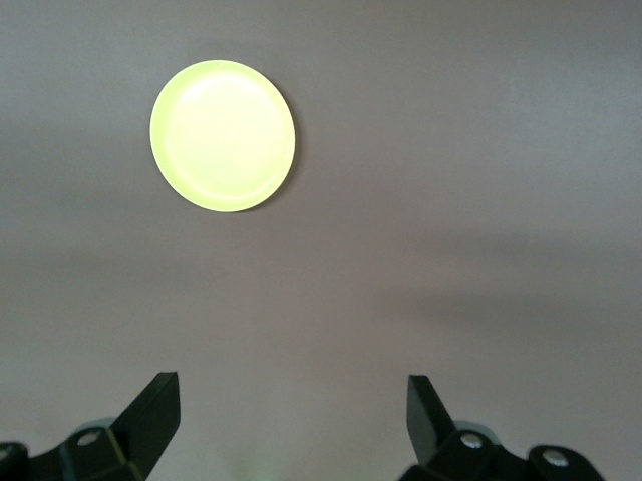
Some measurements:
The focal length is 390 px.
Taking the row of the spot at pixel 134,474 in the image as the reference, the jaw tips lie above it.
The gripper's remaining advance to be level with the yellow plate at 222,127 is 35.6 cm.
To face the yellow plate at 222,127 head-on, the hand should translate 11.6 cm to the left and 16.7 cm up.
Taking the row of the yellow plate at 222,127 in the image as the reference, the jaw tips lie below it.
